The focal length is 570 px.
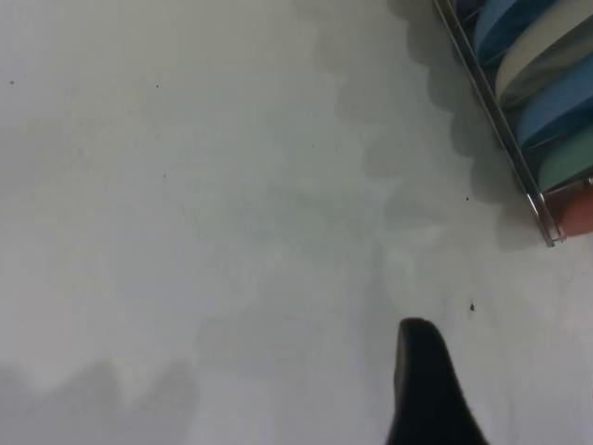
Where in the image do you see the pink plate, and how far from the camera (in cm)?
(580, 210), 41.9 cm

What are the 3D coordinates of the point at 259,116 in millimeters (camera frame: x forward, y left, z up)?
(342, 22, 63)

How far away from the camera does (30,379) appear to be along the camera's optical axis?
0.791 feet

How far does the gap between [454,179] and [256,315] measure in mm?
195

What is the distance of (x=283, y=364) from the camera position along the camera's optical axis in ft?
0.990

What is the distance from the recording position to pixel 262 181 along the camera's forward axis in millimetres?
330

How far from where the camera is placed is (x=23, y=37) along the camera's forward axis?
0.283m

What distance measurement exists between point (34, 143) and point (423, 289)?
9.46 inches

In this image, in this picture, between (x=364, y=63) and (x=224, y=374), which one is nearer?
(x=224, y=374)

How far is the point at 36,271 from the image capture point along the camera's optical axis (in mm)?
254

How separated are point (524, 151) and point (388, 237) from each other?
0.448 feet

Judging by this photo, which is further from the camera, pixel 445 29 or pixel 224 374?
pixel 445 29

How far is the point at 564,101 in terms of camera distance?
1.162ft

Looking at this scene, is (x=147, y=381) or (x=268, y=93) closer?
(x=147, y=381)

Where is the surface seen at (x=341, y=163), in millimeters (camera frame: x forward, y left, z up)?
(364, -29, 38)

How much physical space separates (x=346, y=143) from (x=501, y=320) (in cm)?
16.5

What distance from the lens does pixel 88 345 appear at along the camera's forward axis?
25.6cm

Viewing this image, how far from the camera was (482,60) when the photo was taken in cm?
44.3
